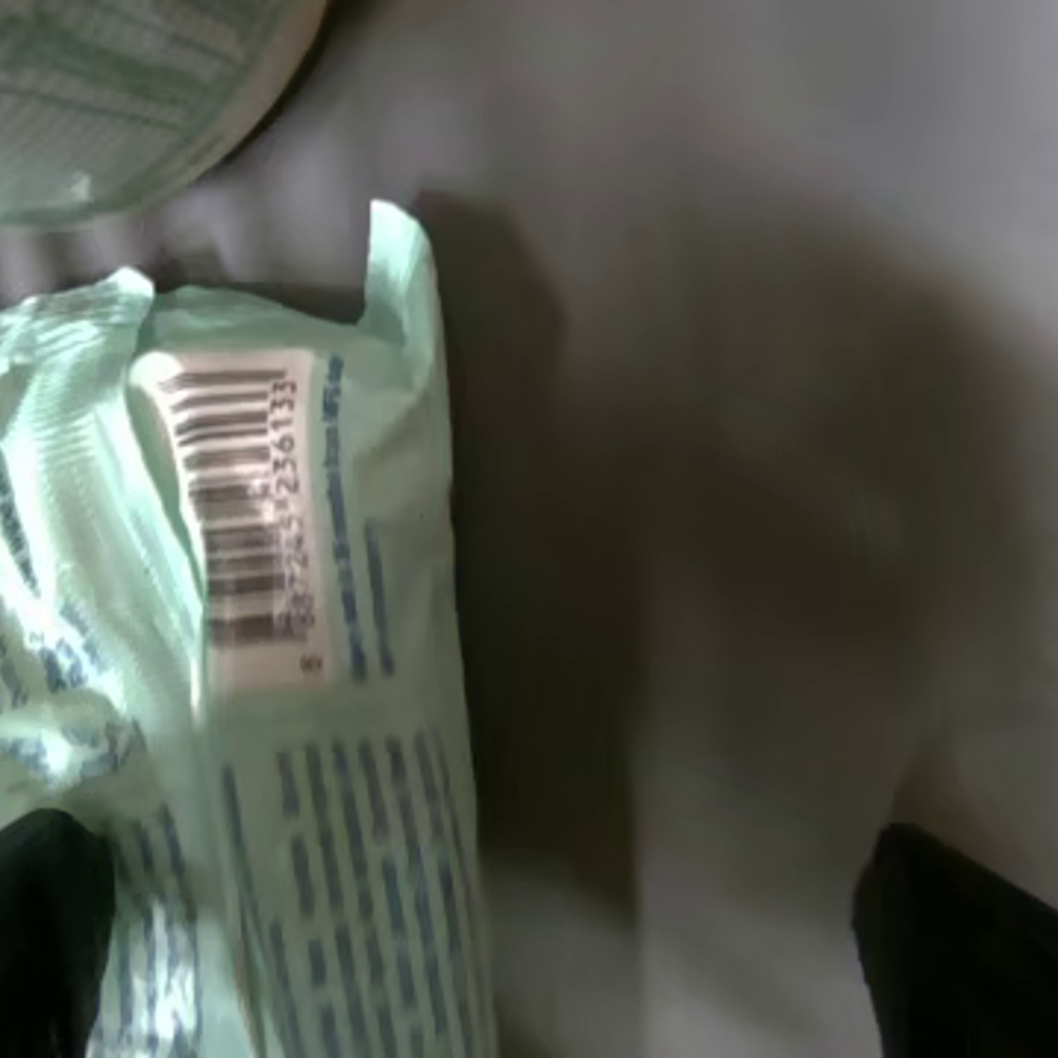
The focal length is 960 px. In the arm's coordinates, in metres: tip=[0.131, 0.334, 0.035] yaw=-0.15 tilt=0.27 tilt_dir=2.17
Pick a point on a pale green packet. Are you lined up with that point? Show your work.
Pale green packet: pixel (74, 545)
Where the gripper would land: (464, 869)
Offset right in the image ≈ -0.035 m
Offset up in the image ≈ 0.033 m
Image right, in the arm's axes = (cos(yaw), sin(yaw)) = (cos(-0.15), sin(-0.15)) = (0.989, -0.149)
Image up, in the arm's axes = (-sin(yaw), cos(yaw)) = (0.149, 0.989)
Move = offset right × image right + offset up × image up = -0.035 × (0.989, -0.149) + 0.033 × (0.149, 0.989) = (-0.030, 0.038) m
New position = tip + move = (0.131, 0.334) + (-0.030, 0.038) = (0.101, 0.372) m
Distance to move = √((-0.030)² + 0.038²) = 0.048 m
Lined up (within 0.02 m)? 0.048 ≥ 0.02, so no
